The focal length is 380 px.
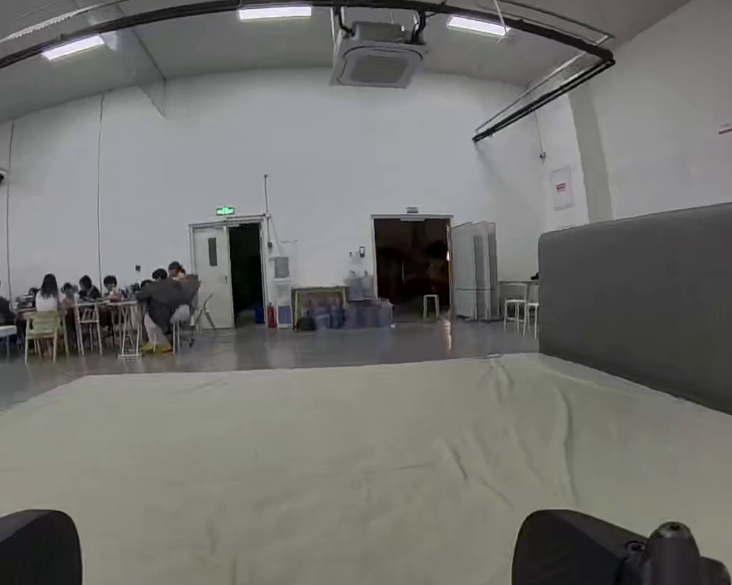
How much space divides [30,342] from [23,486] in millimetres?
5688

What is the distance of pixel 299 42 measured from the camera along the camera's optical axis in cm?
615.2

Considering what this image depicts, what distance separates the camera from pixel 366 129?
7334 mm

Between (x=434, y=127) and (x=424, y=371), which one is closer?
(x=424, y=371)

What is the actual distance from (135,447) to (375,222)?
7.07 metres

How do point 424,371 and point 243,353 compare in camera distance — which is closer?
point 424,371

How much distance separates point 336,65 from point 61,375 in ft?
15.32

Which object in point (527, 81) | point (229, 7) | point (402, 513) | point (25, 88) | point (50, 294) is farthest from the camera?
point (527, 81)

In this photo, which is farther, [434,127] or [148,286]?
[434,127]

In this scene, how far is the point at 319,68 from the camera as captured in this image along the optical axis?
713.1 centimetres

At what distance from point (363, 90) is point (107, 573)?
832.2 centimetres

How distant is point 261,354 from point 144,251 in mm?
3860

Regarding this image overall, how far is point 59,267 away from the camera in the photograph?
601.0cm

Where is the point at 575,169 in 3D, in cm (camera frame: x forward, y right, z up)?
(713.2, 442.4, 256.8)

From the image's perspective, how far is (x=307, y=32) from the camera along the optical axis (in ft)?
19.30

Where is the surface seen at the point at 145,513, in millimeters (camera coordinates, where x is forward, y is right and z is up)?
(437, -316, -329)

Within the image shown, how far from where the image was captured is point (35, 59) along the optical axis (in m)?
4.23

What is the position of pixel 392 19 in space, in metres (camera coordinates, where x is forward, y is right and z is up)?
(5.394, 0.646, 4.509)

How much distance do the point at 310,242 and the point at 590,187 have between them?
19.038 ft

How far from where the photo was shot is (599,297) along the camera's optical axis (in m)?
1.20

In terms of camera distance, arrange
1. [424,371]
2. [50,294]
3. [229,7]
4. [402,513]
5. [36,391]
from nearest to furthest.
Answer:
[402,513] < [424,371] < [36,391] < [229,7] < [50,294]

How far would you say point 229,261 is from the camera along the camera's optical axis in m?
6.95

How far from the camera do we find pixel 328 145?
718.8 cm
